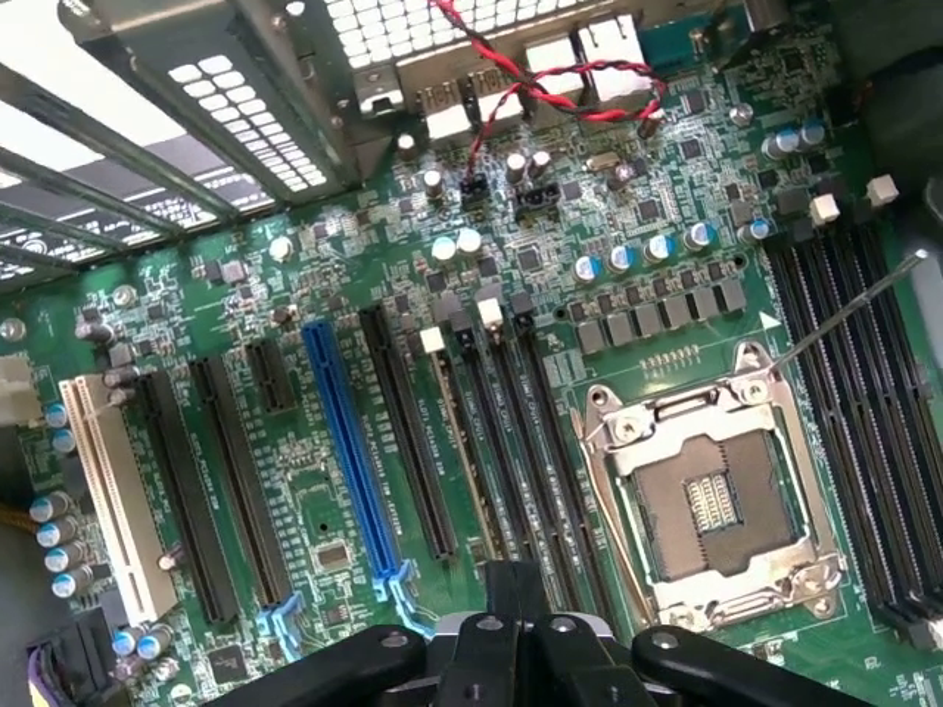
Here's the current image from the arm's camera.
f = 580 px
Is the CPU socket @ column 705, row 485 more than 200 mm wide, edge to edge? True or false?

false

